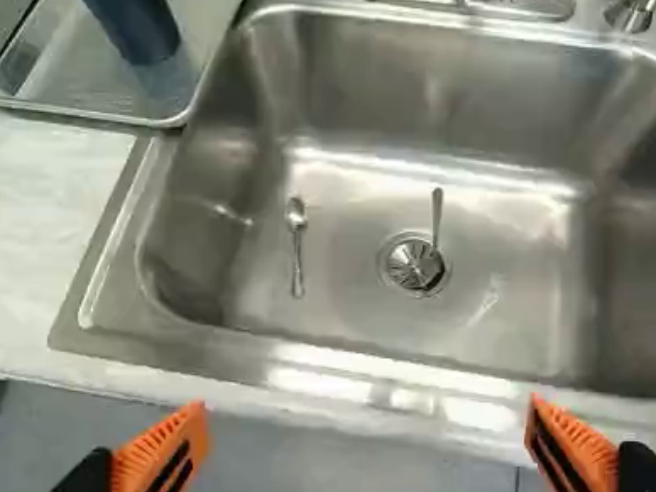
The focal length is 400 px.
farther of the small spoon at [298, 240] and the spot at [19, 420]: The spot at [19, 420].
estimated 3D distance, the shallow tray at [60, 54] to the small spoon at [298, 240]: 13 inches.
distance from camera to the sink at [535, 266]: 22 inches.
the drain at [413, 259] observed depth: 23 inches.
